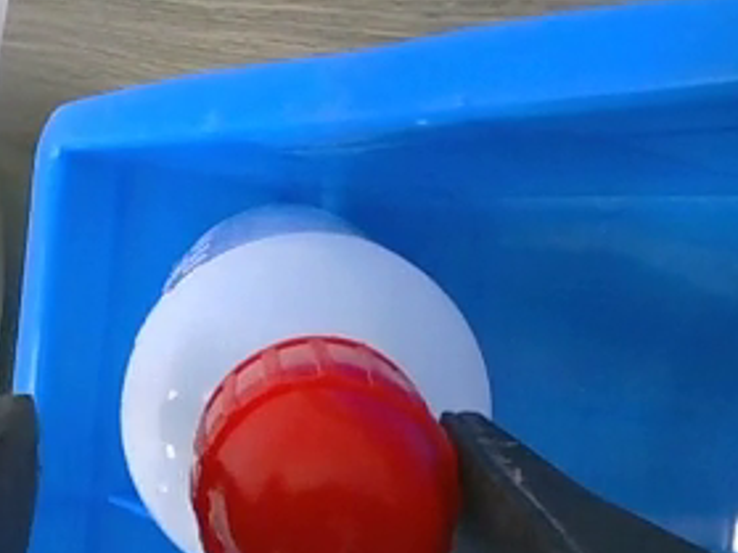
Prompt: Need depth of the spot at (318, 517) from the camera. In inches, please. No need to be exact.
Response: It's 5 inches away.

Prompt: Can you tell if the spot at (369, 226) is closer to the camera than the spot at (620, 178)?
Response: no

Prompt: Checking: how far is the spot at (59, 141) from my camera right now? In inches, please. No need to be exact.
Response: That's 9 inches.

